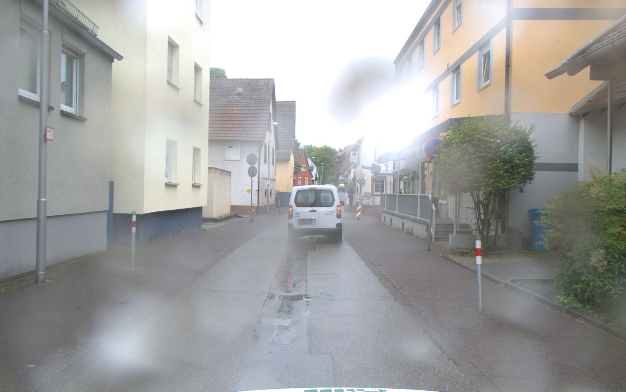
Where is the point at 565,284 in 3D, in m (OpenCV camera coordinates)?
(3.36, 1.18, 7.15)

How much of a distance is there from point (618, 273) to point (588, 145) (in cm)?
856

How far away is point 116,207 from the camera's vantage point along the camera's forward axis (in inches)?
525

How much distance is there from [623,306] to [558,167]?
27.3ft

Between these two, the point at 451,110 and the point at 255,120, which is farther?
the point at 255,120

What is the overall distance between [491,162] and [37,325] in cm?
991

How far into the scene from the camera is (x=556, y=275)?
719 cm

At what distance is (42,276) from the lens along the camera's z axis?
323 inches

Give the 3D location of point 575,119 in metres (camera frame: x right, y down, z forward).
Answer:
(6.82, -1.84, 13.96)

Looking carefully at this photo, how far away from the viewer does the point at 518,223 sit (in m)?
13.7

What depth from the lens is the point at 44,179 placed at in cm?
820

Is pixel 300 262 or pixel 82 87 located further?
pixel 300 262

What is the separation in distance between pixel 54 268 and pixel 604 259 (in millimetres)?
8877

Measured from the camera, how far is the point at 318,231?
16.3 metres

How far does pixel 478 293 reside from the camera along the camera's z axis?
26.9ft

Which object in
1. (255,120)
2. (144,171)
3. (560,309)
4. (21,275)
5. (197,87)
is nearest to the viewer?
(560,309)

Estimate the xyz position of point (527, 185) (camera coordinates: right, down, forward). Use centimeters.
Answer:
(557, -19, 1403)

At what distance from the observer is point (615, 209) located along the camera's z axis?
6.35 metres

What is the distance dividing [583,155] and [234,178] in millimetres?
27464

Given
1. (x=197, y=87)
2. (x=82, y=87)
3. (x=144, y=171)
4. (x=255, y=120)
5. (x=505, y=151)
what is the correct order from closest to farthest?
(x=82, y=87), (x=505, y=151), (x=144, y=171), (x=197, y=87), (x=255, y=120)

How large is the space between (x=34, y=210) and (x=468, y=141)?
9340 millimetres

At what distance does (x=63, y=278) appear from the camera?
8.61 meters

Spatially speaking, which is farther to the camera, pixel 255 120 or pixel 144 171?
pixel 255 120
